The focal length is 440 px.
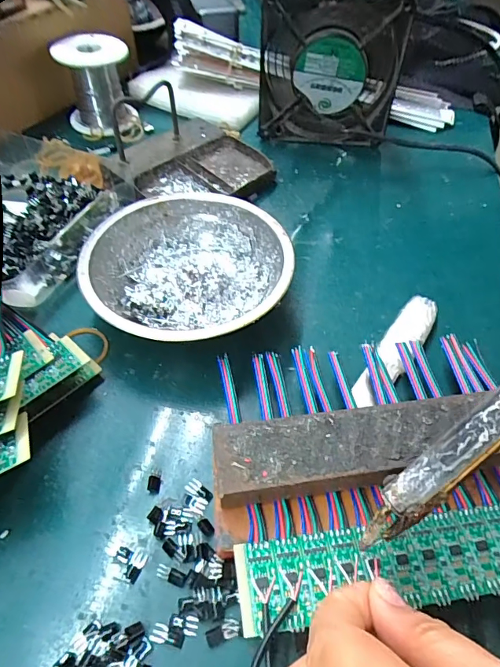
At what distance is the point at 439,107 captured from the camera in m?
0.444

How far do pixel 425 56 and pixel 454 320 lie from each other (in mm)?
355

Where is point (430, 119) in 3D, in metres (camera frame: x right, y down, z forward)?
(0.184, -0.217, 0.447)

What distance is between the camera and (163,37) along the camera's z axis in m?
0.533

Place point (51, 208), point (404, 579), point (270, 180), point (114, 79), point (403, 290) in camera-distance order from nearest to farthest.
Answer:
point (404, 579), point (403, 290), point (51, 208), point (270, 180), point (114, 79)

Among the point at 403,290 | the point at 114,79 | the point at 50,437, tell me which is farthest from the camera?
the point at 114,79

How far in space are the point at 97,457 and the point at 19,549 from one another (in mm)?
52

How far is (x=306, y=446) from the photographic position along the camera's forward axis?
7.75 inches

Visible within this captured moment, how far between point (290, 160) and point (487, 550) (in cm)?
34.0

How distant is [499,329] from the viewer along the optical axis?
282 millimetres

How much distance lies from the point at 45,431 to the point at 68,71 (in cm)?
34.1

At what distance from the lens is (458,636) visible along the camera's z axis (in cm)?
14.2

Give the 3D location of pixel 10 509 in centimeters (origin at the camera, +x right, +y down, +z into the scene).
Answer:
(-11.6, 8.5, 21.2)

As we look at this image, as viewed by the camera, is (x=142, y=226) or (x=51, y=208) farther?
(x=51, y=208)

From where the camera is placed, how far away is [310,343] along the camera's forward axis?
11.03 inches

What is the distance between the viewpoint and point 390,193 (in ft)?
1.242

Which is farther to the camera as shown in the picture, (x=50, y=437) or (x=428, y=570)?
(x=50, y=437)

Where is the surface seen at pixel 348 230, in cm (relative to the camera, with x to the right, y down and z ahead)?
(7.7, -8.1, 34.4)

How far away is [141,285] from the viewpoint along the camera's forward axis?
296 mm

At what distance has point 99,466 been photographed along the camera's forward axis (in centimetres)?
22.8

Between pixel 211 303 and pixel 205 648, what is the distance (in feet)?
0.579

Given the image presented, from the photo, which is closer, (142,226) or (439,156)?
(142,226)

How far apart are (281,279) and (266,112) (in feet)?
0.787
